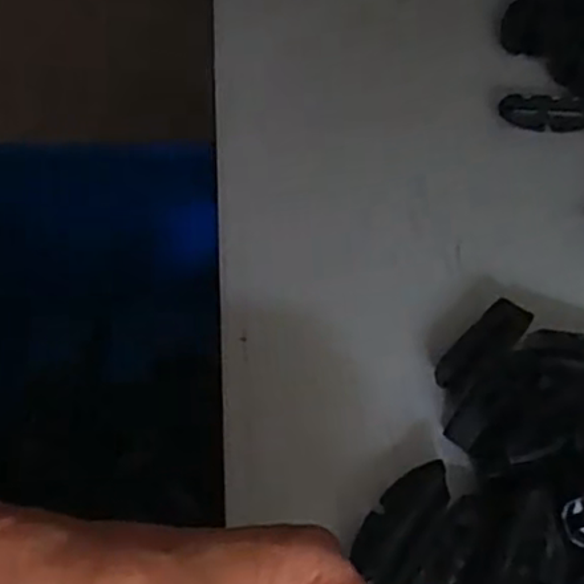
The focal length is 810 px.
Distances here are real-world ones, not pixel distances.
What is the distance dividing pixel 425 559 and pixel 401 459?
0.059 m

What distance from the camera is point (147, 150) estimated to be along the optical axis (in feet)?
3.284

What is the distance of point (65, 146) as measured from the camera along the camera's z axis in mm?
997

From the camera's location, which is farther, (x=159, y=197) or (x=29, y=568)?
(x=159, y=197)

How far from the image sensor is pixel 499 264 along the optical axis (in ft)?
1.620

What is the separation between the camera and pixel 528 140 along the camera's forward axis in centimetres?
57.0

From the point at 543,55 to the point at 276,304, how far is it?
320 millimetres

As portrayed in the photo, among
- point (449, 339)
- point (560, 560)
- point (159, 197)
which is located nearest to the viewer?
point (560, 560)

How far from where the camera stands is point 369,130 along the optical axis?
57.7 centimetres

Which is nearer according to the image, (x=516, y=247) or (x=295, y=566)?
(x=295, y=566)

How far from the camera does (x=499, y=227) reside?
0.511 meters

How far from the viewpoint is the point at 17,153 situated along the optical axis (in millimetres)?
1002

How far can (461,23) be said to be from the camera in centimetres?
66.9

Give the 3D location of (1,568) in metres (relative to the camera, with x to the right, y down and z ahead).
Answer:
(-0.096, 0.091, 0.275)

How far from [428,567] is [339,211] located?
0.765 feet

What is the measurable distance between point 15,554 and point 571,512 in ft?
0.716

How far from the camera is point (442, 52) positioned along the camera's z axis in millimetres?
641

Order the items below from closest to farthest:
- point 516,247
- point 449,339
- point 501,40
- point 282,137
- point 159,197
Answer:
point 449,339, point 516,247, point 282,137, point 501,40, point 159,197

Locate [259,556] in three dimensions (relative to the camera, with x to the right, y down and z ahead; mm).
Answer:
(-10, 84, 266)

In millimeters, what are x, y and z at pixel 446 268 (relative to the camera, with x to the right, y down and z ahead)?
(92, -14, 485)

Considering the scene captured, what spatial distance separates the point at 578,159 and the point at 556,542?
0.984 feet

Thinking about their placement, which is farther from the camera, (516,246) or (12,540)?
(516,246)
